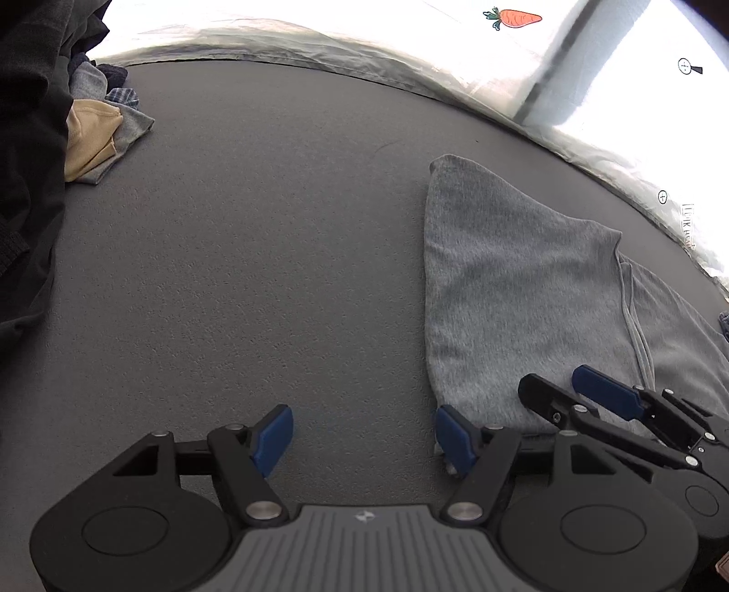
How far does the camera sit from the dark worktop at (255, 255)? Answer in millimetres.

approximately 204 millimetres

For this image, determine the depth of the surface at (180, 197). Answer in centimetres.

approximately 21.0 centimetres

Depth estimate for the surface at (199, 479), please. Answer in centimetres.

approximately 13.8 centimetres

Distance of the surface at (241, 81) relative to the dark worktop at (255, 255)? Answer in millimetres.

approximately 276 millimetres

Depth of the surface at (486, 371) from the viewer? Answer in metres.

approximately 0.199 metres

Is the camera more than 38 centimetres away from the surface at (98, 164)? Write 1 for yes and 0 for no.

0

